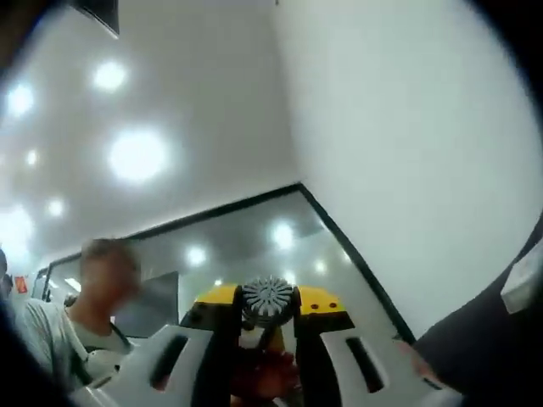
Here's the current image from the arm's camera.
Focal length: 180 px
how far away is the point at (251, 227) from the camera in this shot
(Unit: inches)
54.9

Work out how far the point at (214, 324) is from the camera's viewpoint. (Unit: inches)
2.5

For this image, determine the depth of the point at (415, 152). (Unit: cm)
46.2

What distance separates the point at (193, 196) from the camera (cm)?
148.9

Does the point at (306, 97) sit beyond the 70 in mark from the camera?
no

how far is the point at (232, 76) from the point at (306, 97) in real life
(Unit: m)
0.575

